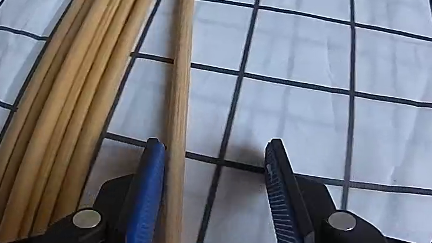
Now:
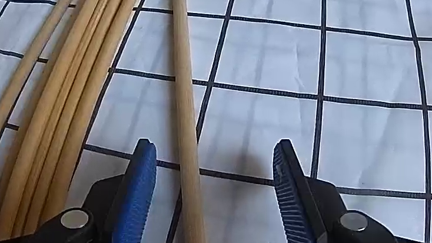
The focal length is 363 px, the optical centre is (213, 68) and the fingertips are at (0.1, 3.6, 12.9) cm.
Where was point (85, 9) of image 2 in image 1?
out of view
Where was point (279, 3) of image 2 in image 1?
out of view
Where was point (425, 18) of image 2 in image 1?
out of view
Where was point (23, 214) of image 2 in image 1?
[34, 208]
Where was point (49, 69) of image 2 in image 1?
[65, 50]
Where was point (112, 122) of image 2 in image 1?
[135, 109]
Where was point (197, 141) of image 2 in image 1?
[228, 131]
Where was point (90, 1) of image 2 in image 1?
out of view
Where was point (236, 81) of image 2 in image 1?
[268, 71]
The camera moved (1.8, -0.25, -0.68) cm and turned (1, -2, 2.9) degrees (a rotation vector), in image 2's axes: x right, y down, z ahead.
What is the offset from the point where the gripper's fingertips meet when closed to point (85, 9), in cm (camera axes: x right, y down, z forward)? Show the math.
Same point in image 1: out of view, so can't triangulate
Estimated depth ≈ 17.8 cm
Right of the camera ≈ -6.7 cm
Down from the camera ≈ -3.1 cm
Offset = (right, down, depth) - fingertips = (-6.7, -3.1, 17.8) - (0.1, 3.6, 12.9) = (-6.8, -6.7, 4.9) cm
If I closed now, would that point be between the fingertips? no
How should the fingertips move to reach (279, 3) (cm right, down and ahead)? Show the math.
Same point in image 1: out of view, so can't triangulate
Estimated depth ≈ 18.0 cm
Right of the camera = (x - centre x) × depth / focal length = (279 - 213) × 18.0 / 363 = 3.3 cm
Down from the camera = (y - centre y) × depth / focal length = (3 - 68) × 18.0 / 363 = -3.2 cm
Offset = (right, down, depth) - fingertips = (3.3, -3.2, 18.0) - (0.1, 3.6, 12.9) = (3.2, -6.8, 5.1) cm
If I closed now, would that point be between the fingertips? no
